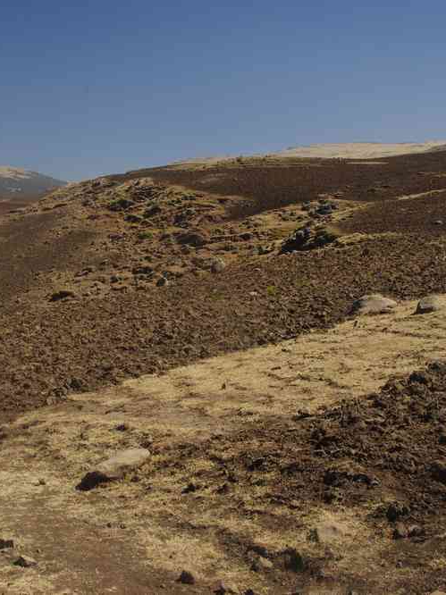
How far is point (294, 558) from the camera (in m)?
5.042
